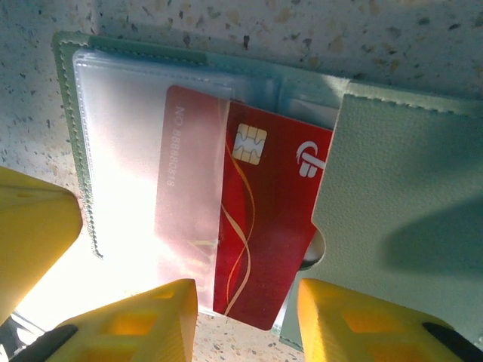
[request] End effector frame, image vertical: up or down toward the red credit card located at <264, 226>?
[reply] up
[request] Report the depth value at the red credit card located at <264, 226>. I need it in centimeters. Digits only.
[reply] 9.6
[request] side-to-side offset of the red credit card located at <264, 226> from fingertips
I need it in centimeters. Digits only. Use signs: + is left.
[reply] -0.6
